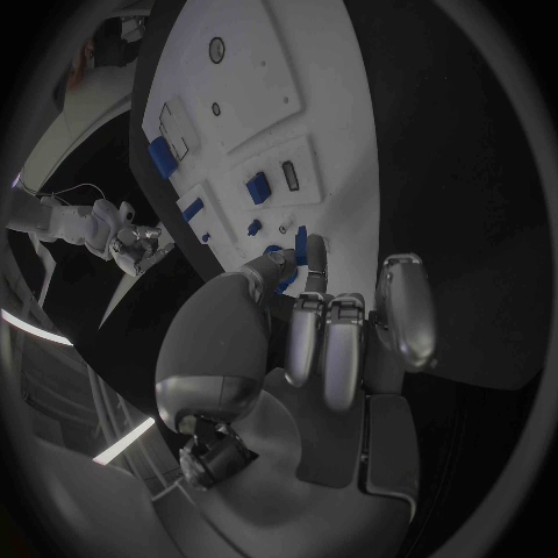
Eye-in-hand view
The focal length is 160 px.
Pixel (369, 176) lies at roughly 10.4 centimeters from the camera.
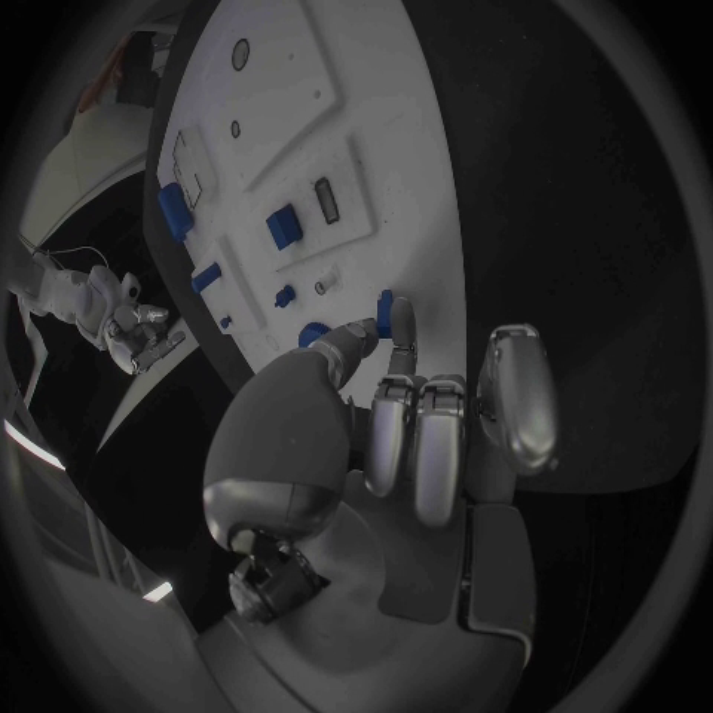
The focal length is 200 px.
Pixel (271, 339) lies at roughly 27.4 centimeters from the camera.
